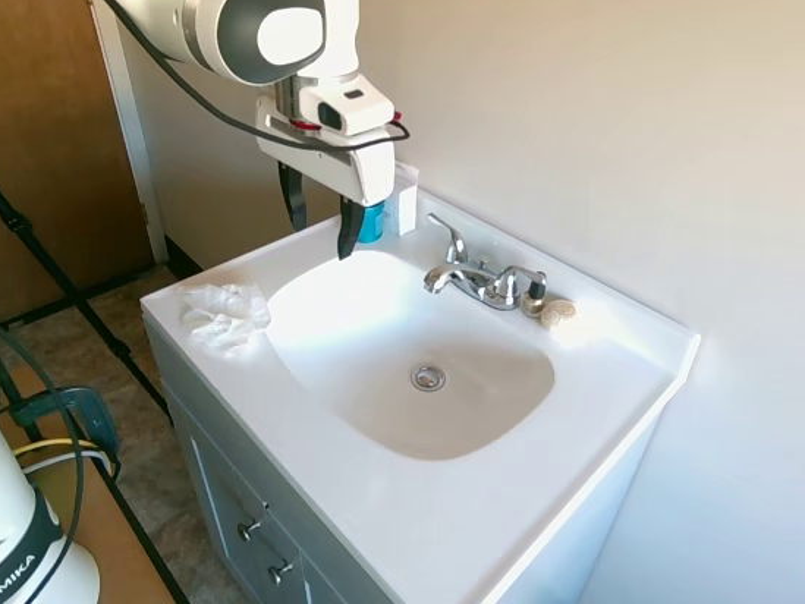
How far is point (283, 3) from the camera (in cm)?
46.2
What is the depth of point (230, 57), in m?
0.465
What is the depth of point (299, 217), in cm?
72.4
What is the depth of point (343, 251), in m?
0.675
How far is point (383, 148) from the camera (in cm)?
58.1
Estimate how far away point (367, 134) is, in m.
0.575
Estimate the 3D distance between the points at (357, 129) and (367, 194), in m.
0.068
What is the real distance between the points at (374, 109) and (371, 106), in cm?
0.5
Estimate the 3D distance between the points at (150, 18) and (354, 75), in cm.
19.1
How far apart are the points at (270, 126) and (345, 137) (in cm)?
14.1
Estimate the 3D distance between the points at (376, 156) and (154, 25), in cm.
22.8
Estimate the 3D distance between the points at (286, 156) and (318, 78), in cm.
13.1
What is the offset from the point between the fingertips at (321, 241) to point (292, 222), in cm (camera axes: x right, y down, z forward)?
-3.9, -2.4, 1.0
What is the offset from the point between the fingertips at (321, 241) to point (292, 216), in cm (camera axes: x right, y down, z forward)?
-3.8, -3.1, 0.5
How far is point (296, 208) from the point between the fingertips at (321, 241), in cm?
5.1
